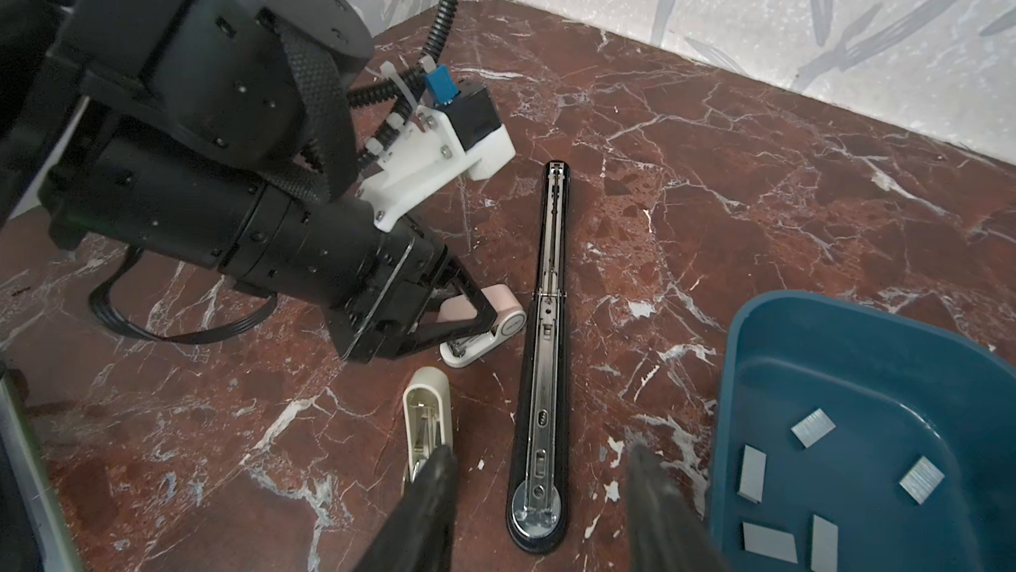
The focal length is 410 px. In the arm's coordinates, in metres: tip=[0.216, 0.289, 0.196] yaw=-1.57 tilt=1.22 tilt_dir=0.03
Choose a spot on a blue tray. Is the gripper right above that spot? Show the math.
Blue tray: at (1013, 526)
Going straight down, the gripper lands at: (554, 567)
Offset right in the picture ≈ 0.240 m
Offset up in the picture ≈ 0.012 m
Picture right, in the arm's axes = (cos(yaw), sin(yaw)) = (cos(-1.57), sin(-1.57)) = (0.001, -1.000)
Picture up, in the arm's axes = (-sin(yaw), cos(yaw)) = (1.000, 0.001)
Move = offset right × picture right + offset up × picture up = 0.240 × (0.001, -1.000) + 0.012 × (1.000, 0.001) = (0.012, -0.240) m
Goal = tip + move = (0.216, 0.289) + (0.012, -0.240) = (0.228, 0.049) m
Distance to move = √(0.012² + (-0.240)²) = 0.240 m
Lined up (within 0.02 m)? 0.240 ≥ 0.02, so no
